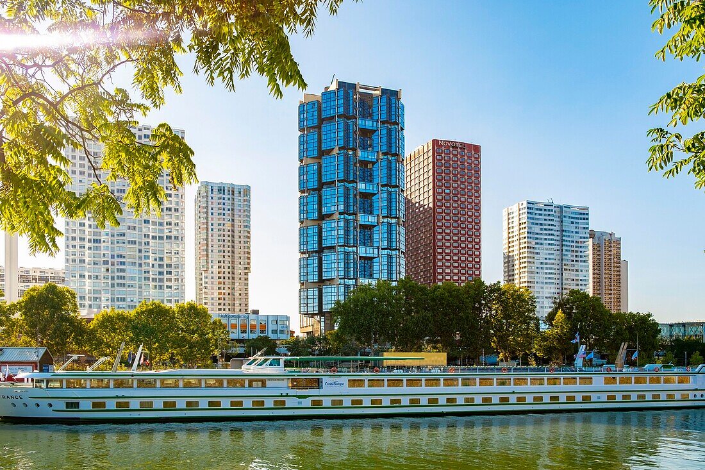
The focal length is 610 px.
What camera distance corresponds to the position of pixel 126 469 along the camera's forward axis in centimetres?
2772

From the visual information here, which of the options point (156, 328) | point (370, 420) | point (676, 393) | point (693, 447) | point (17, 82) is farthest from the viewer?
point (156, 328)

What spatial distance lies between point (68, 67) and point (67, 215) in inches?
74.3

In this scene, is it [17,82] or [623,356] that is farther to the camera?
[623,356]

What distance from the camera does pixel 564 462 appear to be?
1166 inches

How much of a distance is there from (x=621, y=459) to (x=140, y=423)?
29.7 meters

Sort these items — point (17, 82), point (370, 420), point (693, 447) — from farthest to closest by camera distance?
point (370, 420), point (693, 447), point (17, 82)

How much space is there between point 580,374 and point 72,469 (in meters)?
38.6

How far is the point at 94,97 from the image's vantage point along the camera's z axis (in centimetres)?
761

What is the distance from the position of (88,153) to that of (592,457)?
99.6ft

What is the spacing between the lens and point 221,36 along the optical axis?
7.39 meters

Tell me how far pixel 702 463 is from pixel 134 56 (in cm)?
3171

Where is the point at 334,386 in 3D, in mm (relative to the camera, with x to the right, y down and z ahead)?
(-1356, 11227, 45188)

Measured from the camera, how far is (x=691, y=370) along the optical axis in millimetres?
54875

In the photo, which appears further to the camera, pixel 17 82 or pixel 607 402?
pixel 607 402

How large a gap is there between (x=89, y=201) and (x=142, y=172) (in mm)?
817

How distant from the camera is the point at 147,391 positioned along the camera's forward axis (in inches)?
1652

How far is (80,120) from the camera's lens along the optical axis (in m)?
8.02

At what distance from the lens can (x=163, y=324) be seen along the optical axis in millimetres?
75625

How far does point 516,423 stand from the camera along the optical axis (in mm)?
42656

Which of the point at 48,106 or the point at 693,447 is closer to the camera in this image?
the point at 48,106

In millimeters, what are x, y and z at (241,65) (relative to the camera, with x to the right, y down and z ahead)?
(-1331, -2044, 7328)

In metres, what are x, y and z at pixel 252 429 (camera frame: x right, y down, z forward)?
(-6.38, 12.47, 38.97)
